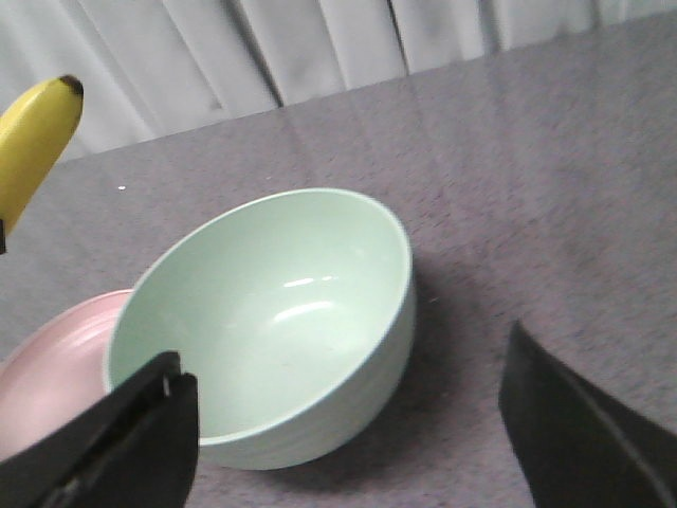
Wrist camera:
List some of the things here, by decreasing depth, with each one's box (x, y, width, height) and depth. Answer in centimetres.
1. white curtain: [0, 0, 677, 158]; 76.0 cm
2. pink bowl: [0, 290, 131, 170]; 47.6 cm
3. light green bowl: [105, 188, 310, 281]; 41.0 cm

